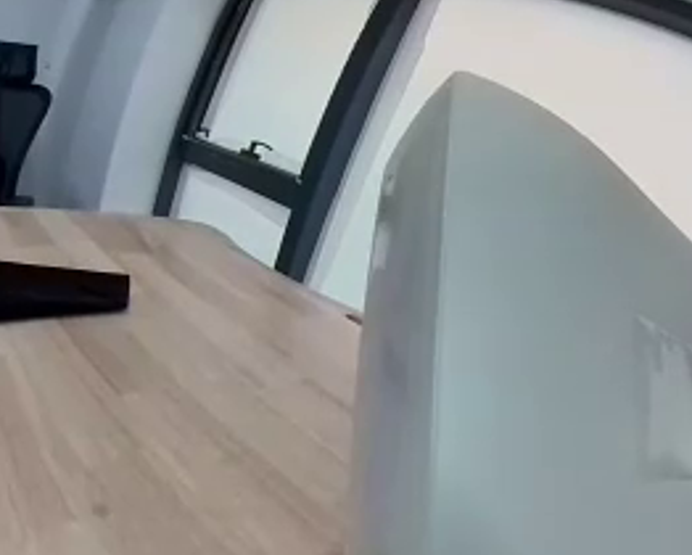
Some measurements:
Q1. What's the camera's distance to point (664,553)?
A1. It's roughly 7.0 centimeters from the lens.

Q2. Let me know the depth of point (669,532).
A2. The camera is 7.3 centimeters from point (669,532).

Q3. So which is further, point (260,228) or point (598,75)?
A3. Farther: point (260,228)

